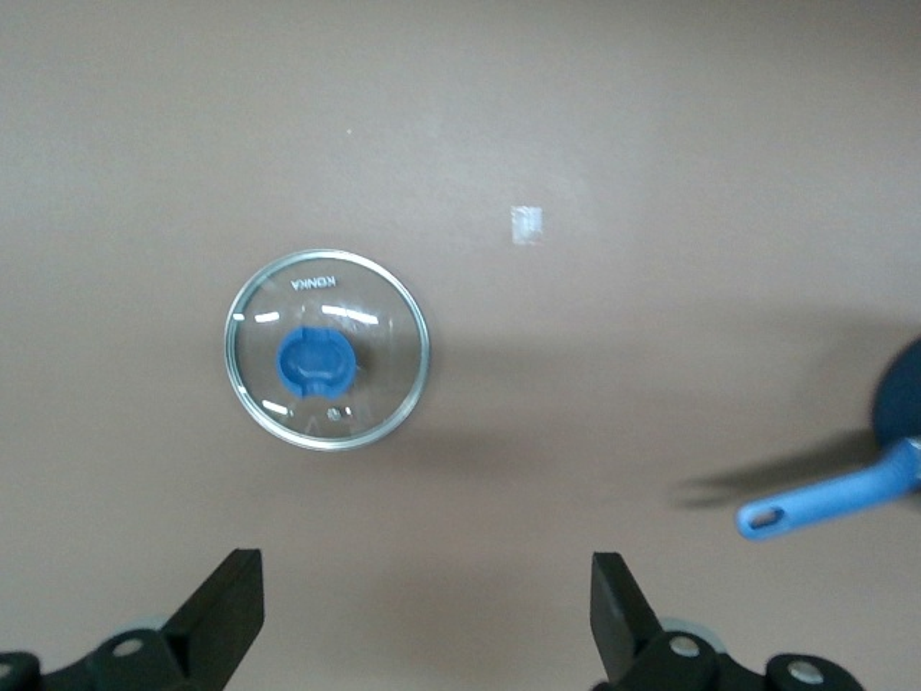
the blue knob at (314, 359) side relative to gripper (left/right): left
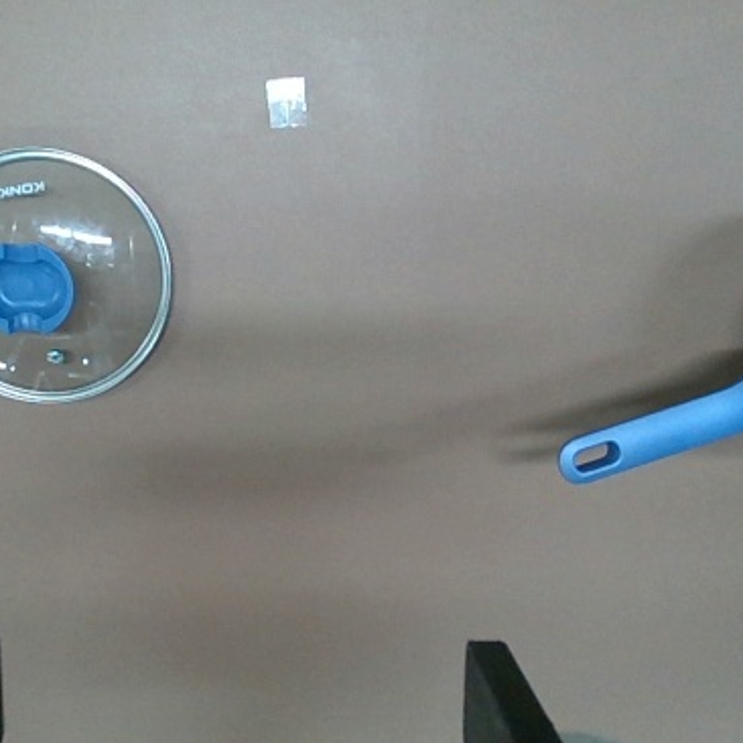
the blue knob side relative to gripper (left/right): left
